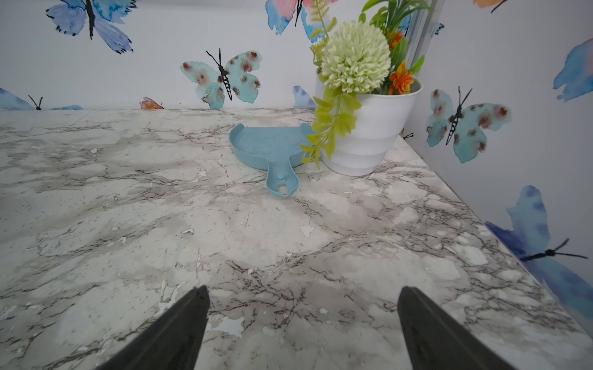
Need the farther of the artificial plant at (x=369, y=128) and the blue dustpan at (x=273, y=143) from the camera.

the blue dustpan

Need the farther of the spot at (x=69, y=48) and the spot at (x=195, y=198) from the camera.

the spot at (x=69, y=48)

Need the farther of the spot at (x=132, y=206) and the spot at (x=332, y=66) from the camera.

the spot at (x=132, y=206)

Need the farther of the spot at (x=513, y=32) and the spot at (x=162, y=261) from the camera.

the spot at (x=513, y=32)

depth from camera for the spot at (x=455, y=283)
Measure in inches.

about 7.6in

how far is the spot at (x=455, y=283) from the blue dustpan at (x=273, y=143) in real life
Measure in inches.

about 11.2in

